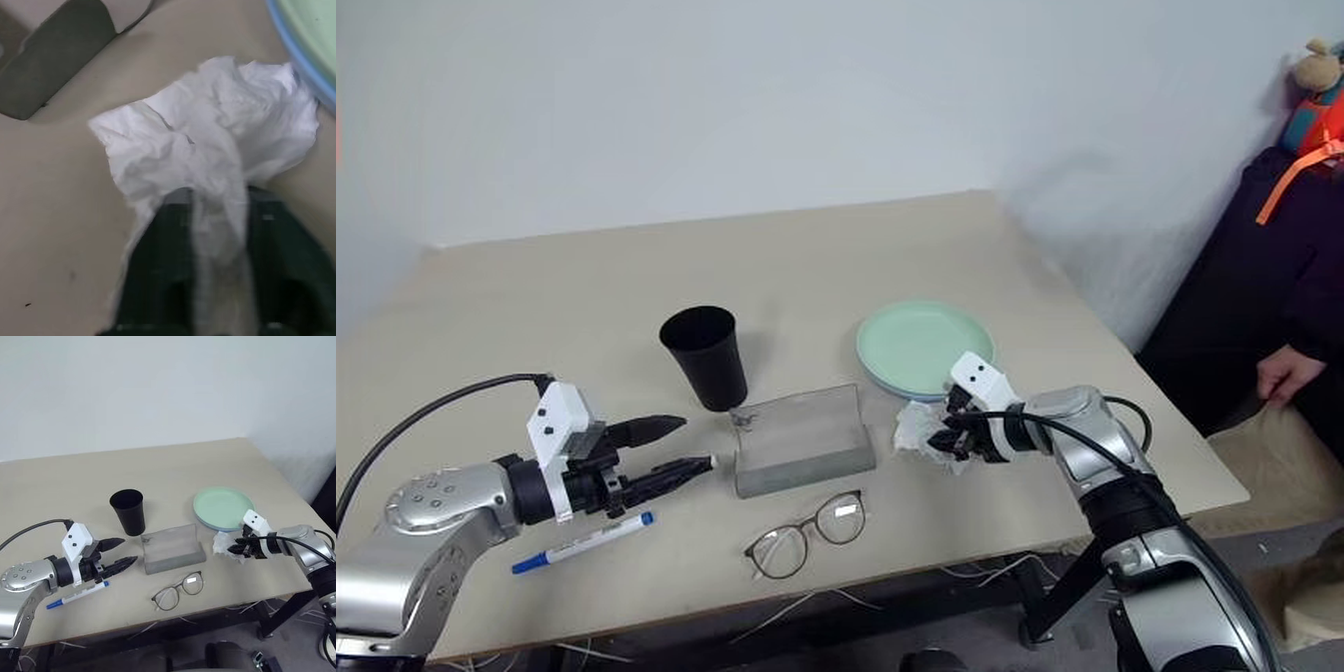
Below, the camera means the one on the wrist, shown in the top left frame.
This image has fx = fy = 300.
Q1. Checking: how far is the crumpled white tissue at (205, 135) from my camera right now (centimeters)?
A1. About 9.5 cm.

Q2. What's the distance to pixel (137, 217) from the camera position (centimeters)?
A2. 10.5 cm or so.

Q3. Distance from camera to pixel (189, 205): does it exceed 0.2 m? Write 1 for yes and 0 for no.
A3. 0

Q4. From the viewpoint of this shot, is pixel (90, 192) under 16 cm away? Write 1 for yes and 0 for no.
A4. 1

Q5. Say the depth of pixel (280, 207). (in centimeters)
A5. The camera is 7.5 cm from pixel (280, 207).

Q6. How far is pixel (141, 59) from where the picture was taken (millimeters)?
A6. Its depth is about 131 mm.

